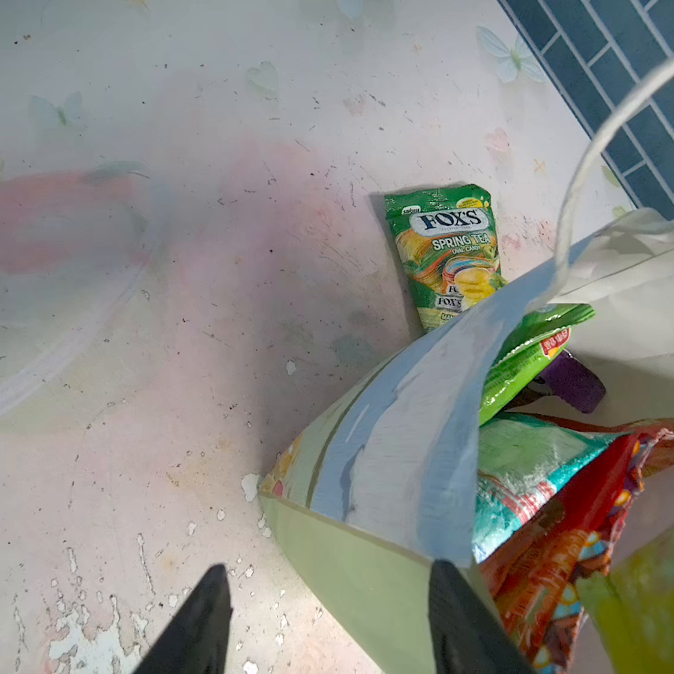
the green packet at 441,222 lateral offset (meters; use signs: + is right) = +0.114
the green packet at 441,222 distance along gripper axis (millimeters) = 356
